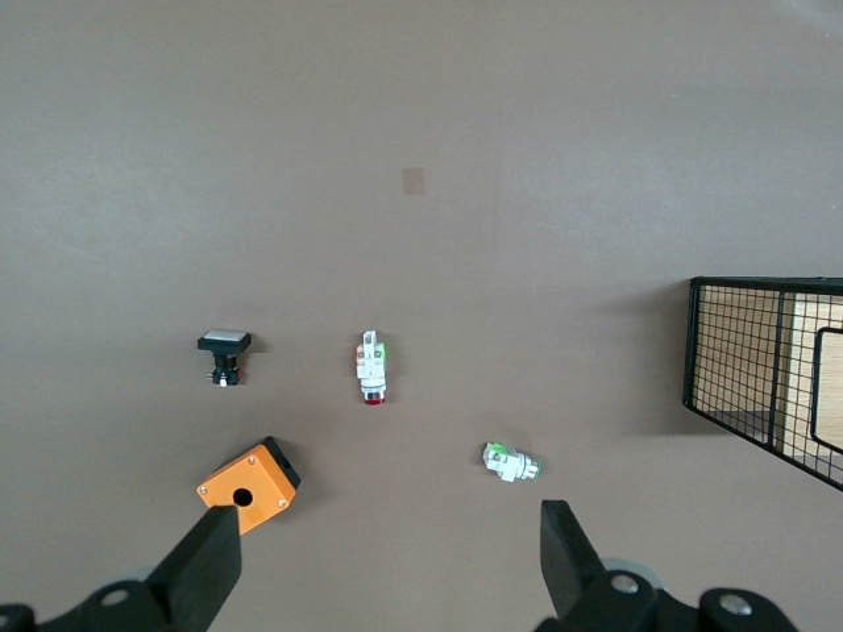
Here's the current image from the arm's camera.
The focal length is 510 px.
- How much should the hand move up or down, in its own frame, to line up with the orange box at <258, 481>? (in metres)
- 0.144 meters down.
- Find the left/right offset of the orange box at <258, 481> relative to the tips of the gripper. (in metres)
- 0.171 meters left.
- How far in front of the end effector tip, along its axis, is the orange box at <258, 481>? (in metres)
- 0.374 meters.
